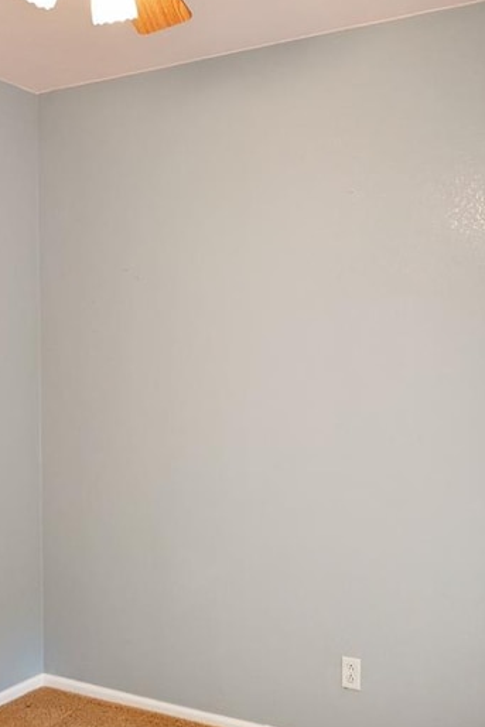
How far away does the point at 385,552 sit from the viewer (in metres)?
3.06

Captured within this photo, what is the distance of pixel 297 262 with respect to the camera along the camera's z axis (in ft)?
10.6

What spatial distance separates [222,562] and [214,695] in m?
0.52

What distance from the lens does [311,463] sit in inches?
126

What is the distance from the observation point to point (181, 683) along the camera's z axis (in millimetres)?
3443

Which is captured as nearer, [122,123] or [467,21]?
[467,21]

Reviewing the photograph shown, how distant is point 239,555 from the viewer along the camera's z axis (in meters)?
3.33

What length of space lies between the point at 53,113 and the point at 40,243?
548 mm

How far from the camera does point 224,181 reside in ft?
11.1

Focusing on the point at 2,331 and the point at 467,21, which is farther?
the point at 2,331

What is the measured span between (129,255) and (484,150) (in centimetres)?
141

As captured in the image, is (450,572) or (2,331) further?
(2,331)

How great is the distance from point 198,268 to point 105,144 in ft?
2.25

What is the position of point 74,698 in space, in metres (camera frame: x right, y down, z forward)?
(-0.70, 1.40, 3.61)

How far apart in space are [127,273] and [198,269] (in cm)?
33

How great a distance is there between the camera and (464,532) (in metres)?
2.94

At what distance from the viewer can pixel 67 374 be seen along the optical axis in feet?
12.2

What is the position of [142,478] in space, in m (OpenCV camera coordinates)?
(-0.41, 0.47, 3.53)

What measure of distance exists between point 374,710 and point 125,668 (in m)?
1.05

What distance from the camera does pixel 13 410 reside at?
3.64 m

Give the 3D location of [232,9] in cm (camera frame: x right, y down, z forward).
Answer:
(-4, -114, 292)
